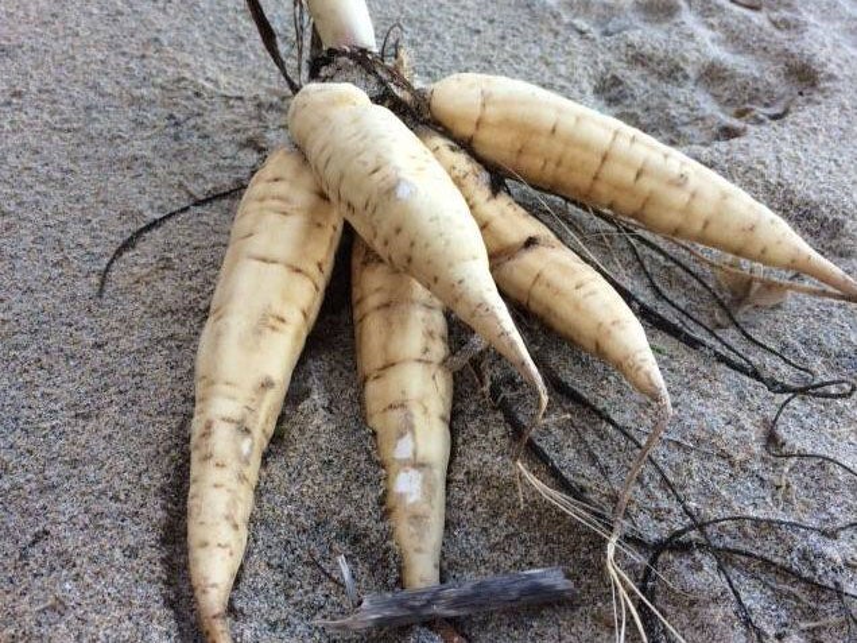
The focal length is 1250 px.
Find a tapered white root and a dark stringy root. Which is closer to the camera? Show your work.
Tapered white root: pixel (406, 403), depth: about 33.1 cm
Dark stringy root: pixel (154, 227), depth: about 39.2 cm
Comparison: 33.1 < 39.2
Answer: tapered white root
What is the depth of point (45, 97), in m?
0.442
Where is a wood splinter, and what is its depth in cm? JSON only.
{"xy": [458, 600], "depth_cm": 30.0}
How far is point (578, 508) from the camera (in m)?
0.318
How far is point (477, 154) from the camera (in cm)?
37.6
